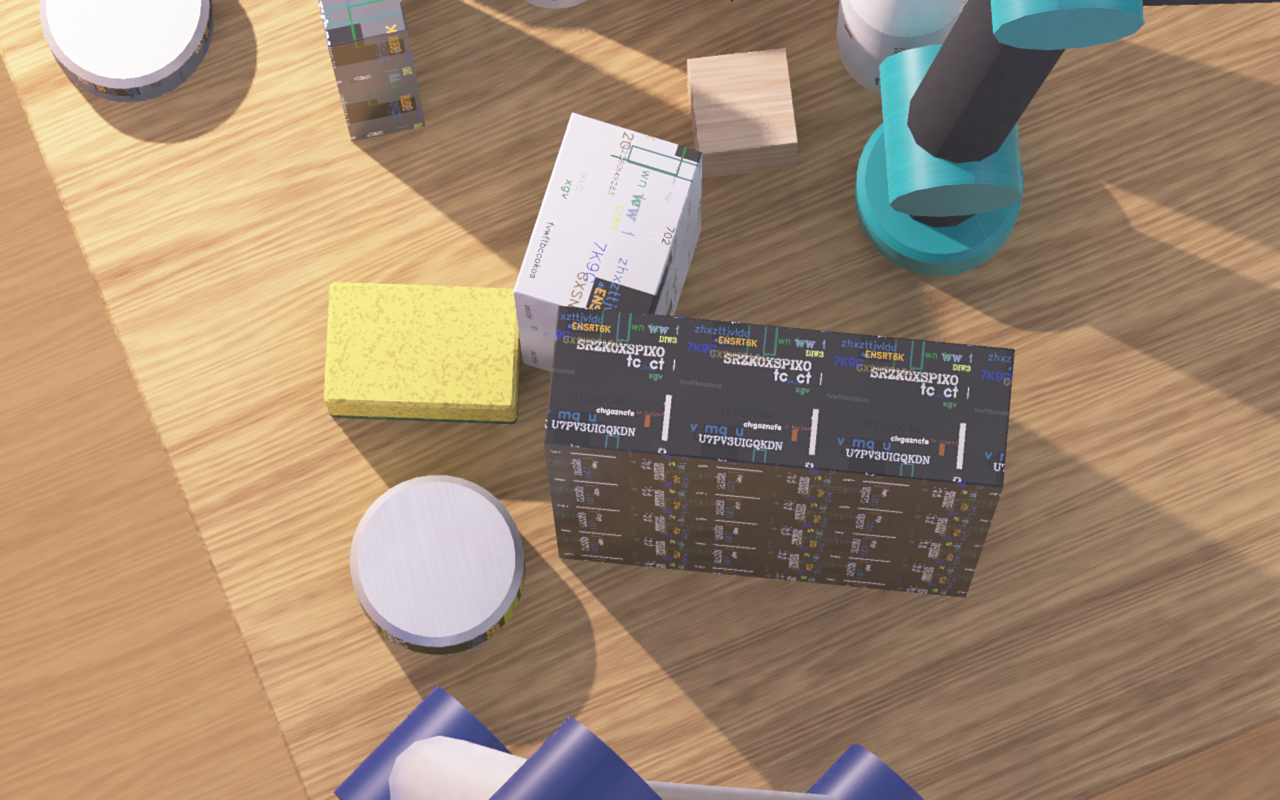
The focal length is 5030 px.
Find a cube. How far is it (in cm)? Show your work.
Location: (742, 112)
Opposite edges: (735, 54), (749, 172)
Apparent size = √((749 − 735)² + (172 − 54)²) = 119 px
True size ≈ 6.2 cm
Distance from the camera = focal length × true size ÷ apparent size = 5030 × 6.2 ÷ 119 = 262.1 cm
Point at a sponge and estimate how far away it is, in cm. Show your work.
Location: (422, 353)
Opposite edges: (327, 349), (519, 356)
Apparent size = √((519 − 327)² + (356 − 349)²) = 192 px
True size ≈ 9.4 cm
Distance from the camera = focal length × true size ÷ apparent size = 5030 × 9.4 ÷ 192 = 246.3 cm
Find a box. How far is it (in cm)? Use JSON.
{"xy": [609, 231], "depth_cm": 235.6}
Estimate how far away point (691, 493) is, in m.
2.281
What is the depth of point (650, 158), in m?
2.363
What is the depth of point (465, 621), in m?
2.444
